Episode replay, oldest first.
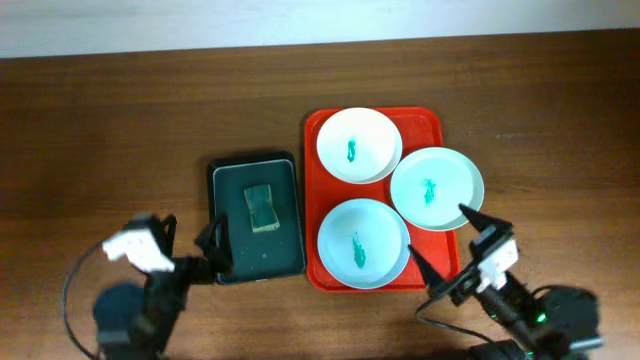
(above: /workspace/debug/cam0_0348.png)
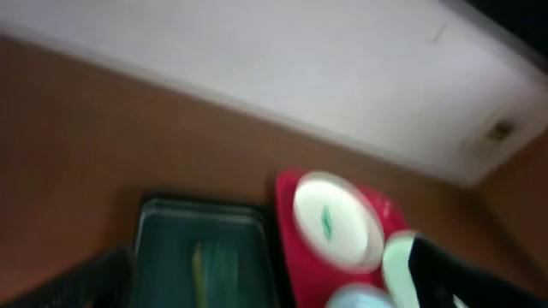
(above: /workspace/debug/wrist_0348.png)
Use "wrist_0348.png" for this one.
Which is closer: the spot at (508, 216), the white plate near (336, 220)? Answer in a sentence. Of the spot at (508, 216) and the white plate near (336, 220), nearest the camera position is the white plate near (336, 220).
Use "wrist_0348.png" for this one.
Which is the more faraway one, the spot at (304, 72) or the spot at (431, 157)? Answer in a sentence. Of the pair the spot at (304, 72) and the spot at (431, 157), the one farther out is the spot at (431, 157).
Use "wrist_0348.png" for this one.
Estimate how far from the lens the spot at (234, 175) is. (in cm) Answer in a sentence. The distance between the lens and the spot at (234, 175) is 47.8 cm.
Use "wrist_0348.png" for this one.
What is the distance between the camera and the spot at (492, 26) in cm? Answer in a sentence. The z-distance from the camera to the spot at (492, 26) is 59.9 cm.
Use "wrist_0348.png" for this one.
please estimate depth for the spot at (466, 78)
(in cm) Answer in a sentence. The estimated depth of the spot at (466, 78) from the camera is 68.6 cm.
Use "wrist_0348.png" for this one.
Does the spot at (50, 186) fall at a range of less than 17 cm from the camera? No
